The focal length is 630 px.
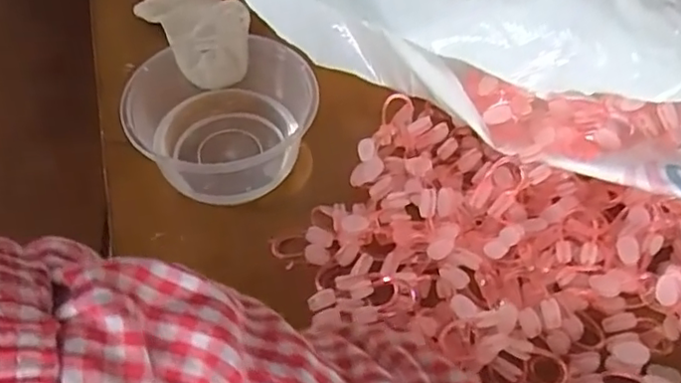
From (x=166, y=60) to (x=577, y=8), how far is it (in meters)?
0.251

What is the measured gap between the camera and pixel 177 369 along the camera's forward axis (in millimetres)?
209

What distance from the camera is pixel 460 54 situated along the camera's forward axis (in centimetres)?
36.4

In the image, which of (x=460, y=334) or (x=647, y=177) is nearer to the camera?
(x=460, y=334)

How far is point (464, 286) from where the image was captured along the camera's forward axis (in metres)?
0.353

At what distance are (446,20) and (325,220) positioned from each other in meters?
0.135

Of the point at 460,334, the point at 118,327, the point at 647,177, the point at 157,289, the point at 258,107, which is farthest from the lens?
the point at 258,107

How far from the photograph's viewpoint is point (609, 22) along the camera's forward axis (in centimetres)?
36.6

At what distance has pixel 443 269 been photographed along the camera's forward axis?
0.357 m

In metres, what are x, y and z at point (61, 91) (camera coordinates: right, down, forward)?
(-0.394, -0.141, 0.871)

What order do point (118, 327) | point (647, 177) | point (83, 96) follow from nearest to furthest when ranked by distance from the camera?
point (118, 327)
point (647, 177)
point (83, 96)

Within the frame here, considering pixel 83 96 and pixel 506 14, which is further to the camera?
pixel 83 96

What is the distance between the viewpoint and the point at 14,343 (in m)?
0.169

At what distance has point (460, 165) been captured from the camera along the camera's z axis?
41.4 cm

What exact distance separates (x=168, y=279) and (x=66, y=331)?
4.2 centimetres

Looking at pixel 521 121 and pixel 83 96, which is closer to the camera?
pixel 521 121

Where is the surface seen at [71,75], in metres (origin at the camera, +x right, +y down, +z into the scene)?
(-0.378, -0.163, 0.870)

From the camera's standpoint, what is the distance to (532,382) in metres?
0.338

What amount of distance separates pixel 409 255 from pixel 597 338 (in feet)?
0.371

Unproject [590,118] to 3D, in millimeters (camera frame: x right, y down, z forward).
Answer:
(153, -44, 405)

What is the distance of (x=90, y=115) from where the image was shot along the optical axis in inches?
35.08

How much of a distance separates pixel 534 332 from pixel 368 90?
7.93 inches

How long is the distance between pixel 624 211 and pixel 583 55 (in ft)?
0.327
